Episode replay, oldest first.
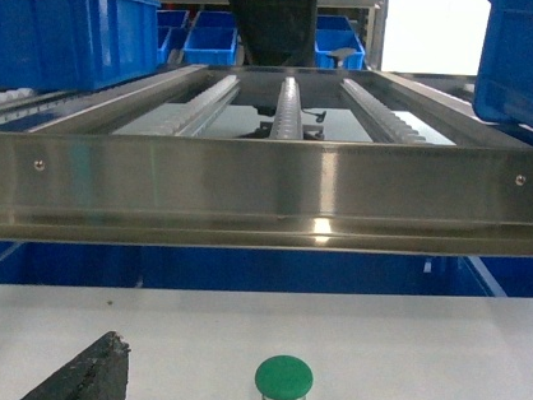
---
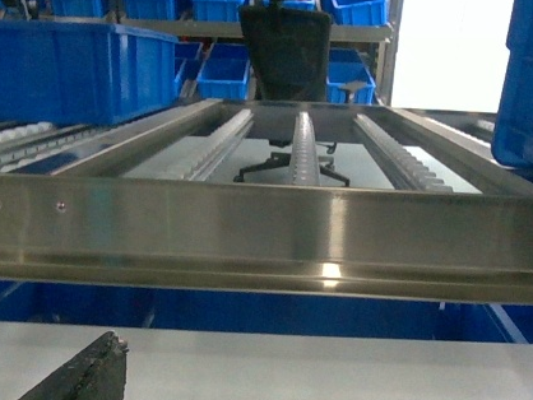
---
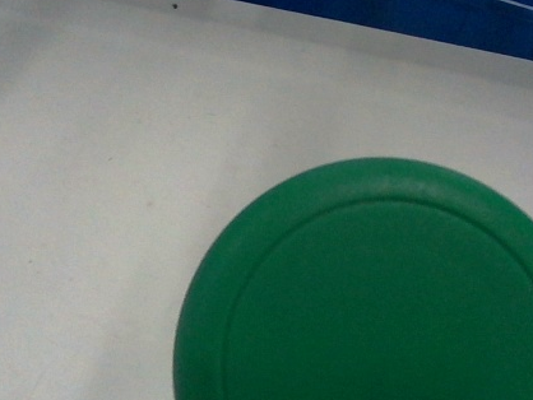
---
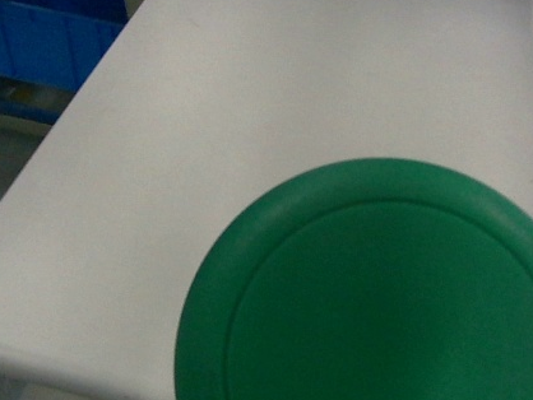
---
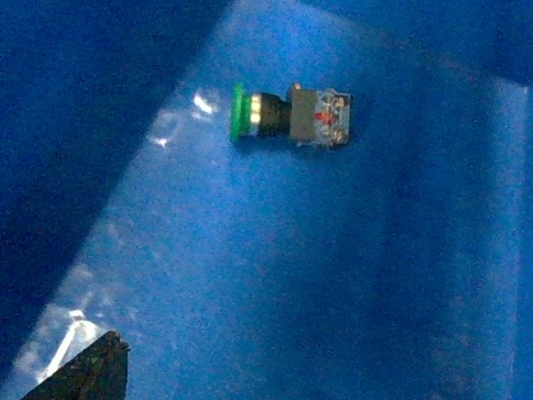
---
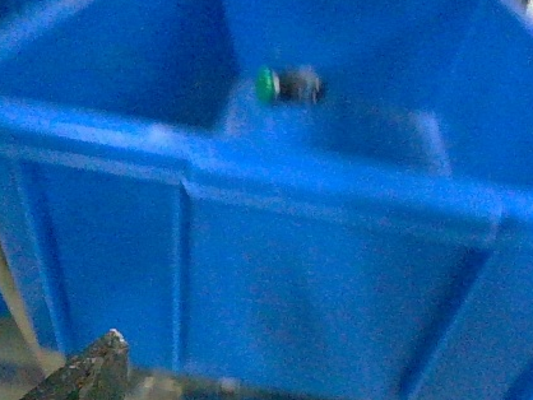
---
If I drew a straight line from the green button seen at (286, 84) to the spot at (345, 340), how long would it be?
386 millimetres

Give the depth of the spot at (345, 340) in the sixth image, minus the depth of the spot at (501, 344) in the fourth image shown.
187 millimetres

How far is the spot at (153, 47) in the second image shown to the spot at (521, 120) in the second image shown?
837 millimetres

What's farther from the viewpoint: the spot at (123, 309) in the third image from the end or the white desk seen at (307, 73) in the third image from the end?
the white desk seen at (307, 73) in the third image from the end

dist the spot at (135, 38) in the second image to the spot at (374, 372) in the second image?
806 millimetres

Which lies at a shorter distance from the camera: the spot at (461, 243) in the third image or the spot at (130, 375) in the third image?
the spot at (461, 243) in the third image

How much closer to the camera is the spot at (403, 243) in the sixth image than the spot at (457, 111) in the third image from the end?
187 millimetres

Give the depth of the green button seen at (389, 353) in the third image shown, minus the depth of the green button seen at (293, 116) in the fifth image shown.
-282 millimetres

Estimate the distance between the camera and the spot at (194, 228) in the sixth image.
219 millimetres

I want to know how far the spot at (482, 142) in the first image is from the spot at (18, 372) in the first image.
496 millimetres

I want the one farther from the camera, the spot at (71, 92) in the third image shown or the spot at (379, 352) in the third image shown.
the spot at (71, 92) in the third image shown

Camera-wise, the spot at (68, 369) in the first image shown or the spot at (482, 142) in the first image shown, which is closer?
the spot at (68, 369) in the first image shown

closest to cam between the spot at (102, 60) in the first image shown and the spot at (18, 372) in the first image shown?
the spot at (18, 372) in the first image shown

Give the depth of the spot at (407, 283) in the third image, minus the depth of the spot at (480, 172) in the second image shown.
-543 millimetres

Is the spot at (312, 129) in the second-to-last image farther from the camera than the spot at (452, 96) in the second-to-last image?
no

